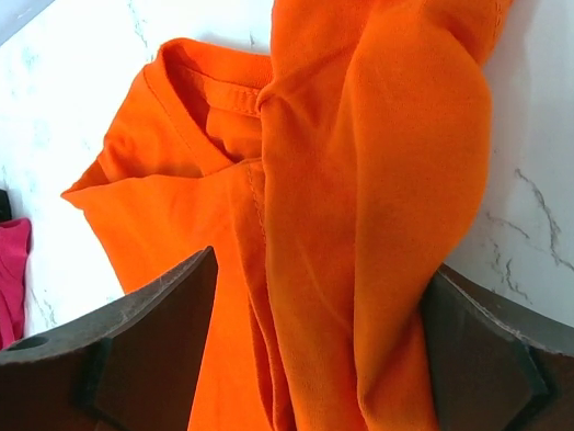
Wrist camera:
The distance between the lens and the orange cloth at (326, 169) is 147 mm.
Centering the tool tip on the orange cloth calls for a sideways translation of 6 mm to the right.
